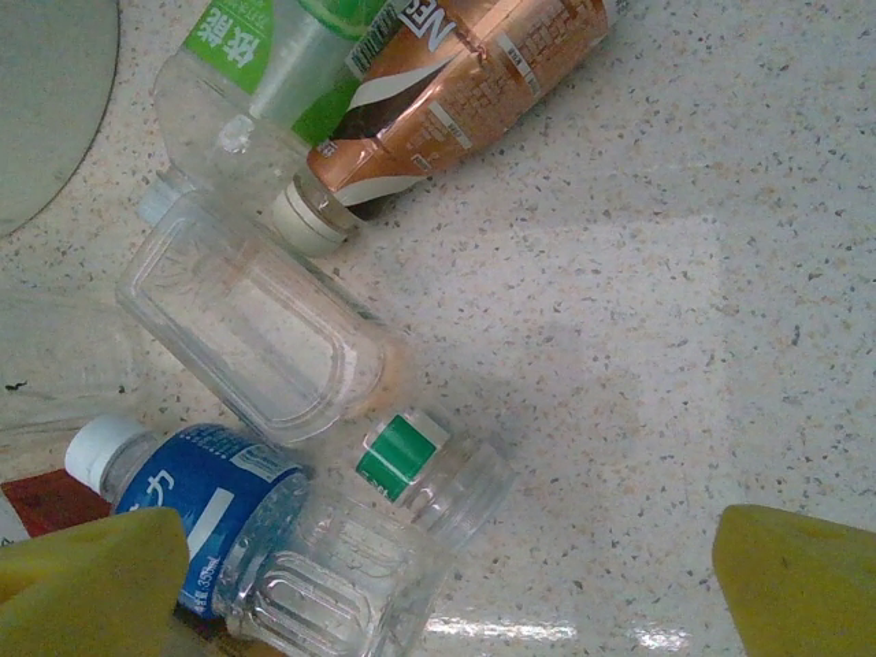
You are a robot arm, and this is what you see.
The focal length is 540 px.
> In the camera image, which way does the gripper travel when it goes straight from the blue-labelled bottle seen at (207, 508) over to the copper-labelled bottle seen at (466, 82): right or left?
A) left
B) right
B) right
> When adding a border on one side to centre the blue-labelled bottle seen at (207, 508), which side is left without a border, right or left?
A) left
B) right
B) right
> Would the copper-labelled bottle seen at (466, 82) have a bigger row number than the blue-labelled bottle seen at (207, 508) in an image array where row 0 is the top?
A) yes
B) no
B) no
